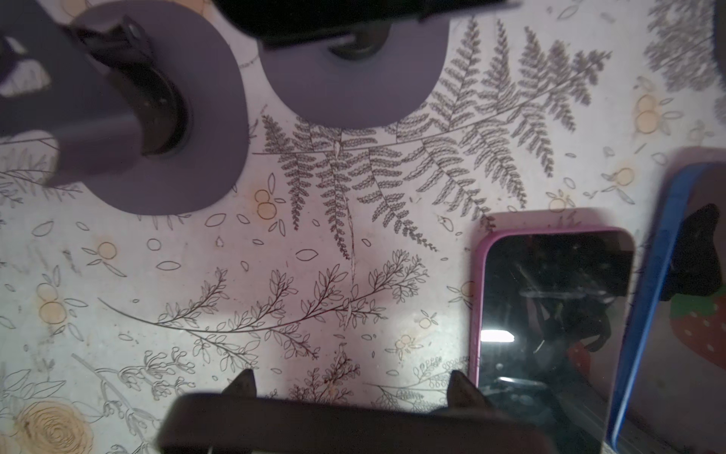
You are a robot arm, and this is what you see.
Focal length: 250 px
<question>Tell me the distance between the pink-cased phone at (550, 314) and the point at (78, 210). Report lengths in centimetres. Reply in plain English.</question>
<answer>Measured point to point, the pink-cased phone at (550, 314) and the point at (78, 210) are 22.6 centimetres apart.</answer>
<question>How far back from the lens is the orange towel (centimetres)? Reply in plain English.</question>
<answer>No orange towel in view, so I can't say.</answer>
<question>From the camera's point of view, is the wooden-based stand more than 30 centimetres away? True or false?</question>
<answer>I don't see a wooden-based stand.</answer>
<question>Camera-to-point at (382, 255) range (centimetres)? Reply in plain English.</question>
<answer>The picture puts the point at (382, 255) at a depth of 12.5 centimetres.</answer>
